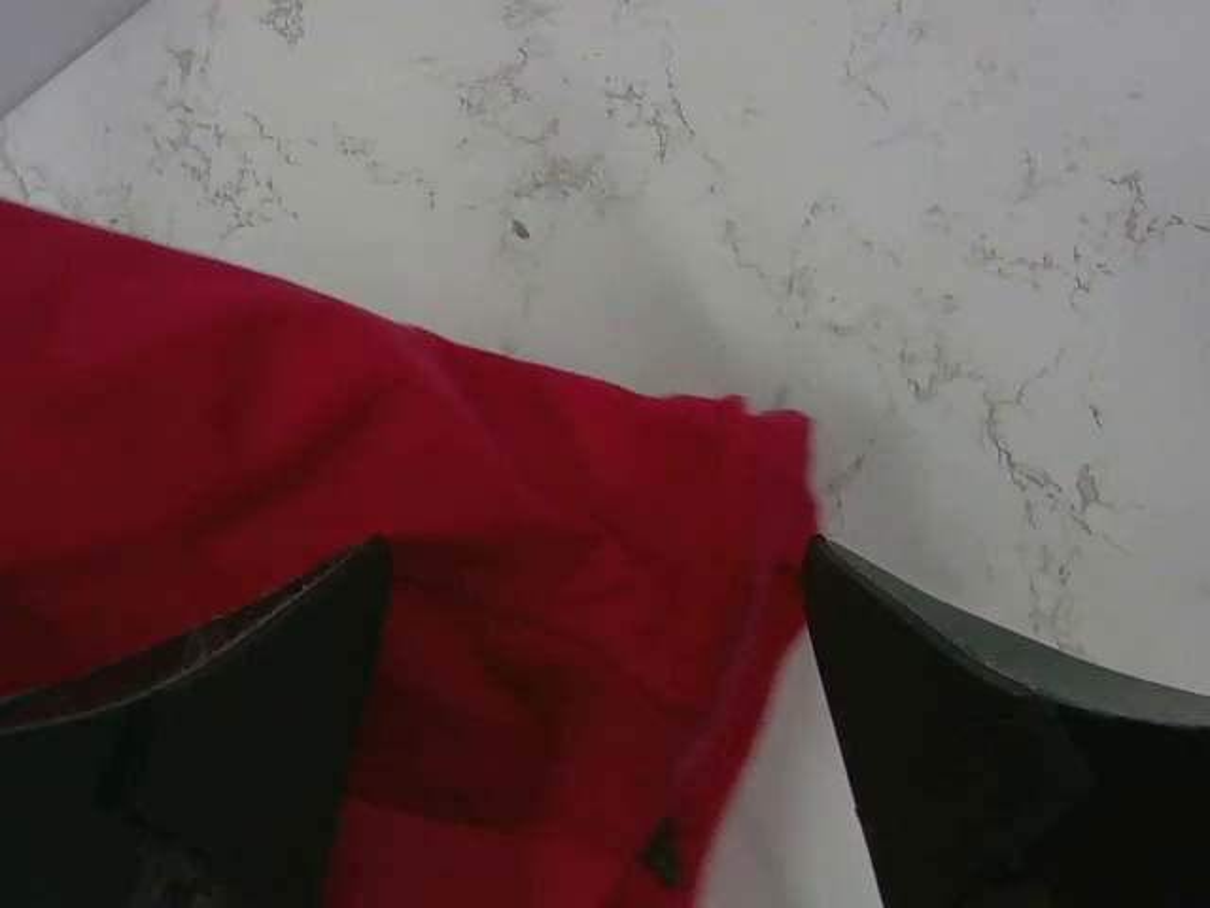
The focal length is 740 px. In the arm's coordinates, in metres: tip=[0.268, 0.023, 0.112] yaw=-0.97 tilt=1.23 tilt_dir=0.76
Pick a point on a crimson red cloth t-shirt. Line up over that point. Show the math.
Crimson red cloth t-shirt: pixel (543, 604)
Where the gripper would land: (706, 608)
Offset right in the image ≈ -0.046 m
Offset up in the image ≈ 0.002 m
Image right, in the arm's axes = (cos(yaw), sin(yaw)) = (cos(-0.97), sin(-0.97)) = (0.565, -0.825)
Image up, in the arm's axes = (-sin(yaw), cos(yaw)) = (0.825, 0.565)
Move = offset right × image right + offset up × image up = -0.046 × (0.565, -0.825) + 0.002 × (0.825, 0.565) = (-0.024, 0.039) m
Goal = tip + move = (0.268, 0.023) + (-0.024, 0.039) = (0.244, 0.062) m
Distance to move = √((-0.024)² + 0.039²) = 0.046 m
Lined up already (within 0.02 m)? 0.046 ≥ 0.02, so no
